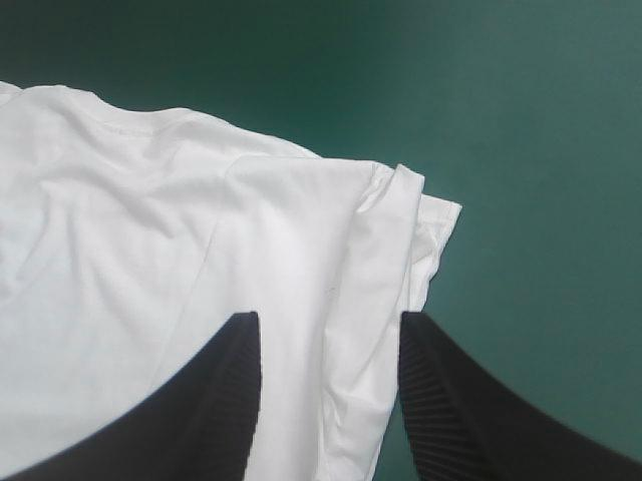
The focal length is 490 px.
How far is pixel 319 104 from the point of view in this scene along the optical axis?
465 mm

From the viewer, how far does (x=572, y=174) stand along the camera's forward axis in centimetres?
39.7

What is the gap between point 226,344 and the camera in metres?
0.10

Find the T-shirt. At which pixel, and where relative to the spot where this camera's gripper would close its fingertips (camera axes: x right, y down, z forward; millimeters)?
(150, 229), offset (-143, -22, 294)

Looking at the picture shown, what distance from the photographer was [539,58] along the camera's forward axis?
46.0cm

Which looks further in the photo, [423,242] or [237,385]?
[423,242]

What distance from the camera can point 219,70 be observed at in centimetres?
50.2

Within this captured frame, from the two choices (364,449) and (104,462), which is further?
(364,449)

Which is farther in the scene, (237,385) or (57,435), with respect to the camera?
(57,435)

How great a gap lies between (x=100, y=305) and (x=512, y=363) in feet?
1.00

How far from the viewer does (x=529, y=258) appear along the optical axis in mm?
367

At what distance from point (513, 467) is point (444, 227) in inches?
13.19

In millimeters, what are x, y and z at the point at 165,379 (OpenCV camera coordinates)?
(-110, 115, 355)

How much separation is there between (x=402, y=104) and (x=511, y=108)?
93mm

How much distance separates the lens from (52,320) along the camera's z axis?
38.8 cm

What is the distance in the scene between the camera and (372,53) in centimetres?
48.9

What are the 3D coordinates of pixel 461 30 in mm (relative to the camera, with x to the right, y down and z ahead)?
(139, -184, 490)

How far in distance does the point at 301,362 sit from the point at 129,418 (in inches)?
11.13
